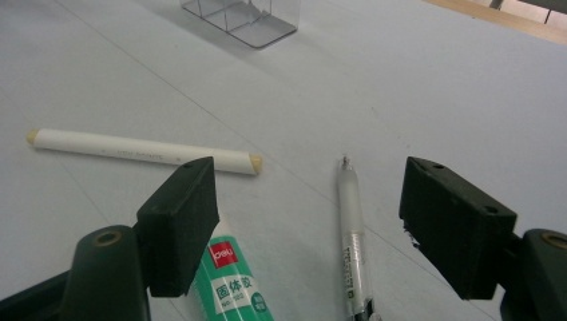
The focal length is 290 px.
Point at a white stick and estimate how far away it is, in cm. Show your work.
Location: (143, 153)
Edges: (27, 136), (262, 165)
Size in pixels = √((262 - 27)² + (165 - 136)²) = 237 px
Actual size ≈ 14.8 cm
Depth = focal length · actual size / size in pixels = 290 · 14.8 / 237 = 18.1 cm
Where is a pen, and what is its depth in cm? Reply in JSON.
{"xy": [352, 234], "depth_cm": 14.4}
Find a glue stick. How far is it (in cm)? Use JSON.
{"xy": [230, 284], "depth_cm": 11.2}
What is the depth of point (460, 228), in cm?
7.3
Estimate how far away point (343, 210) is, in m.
0.16
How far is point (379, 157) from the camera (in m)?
0.19
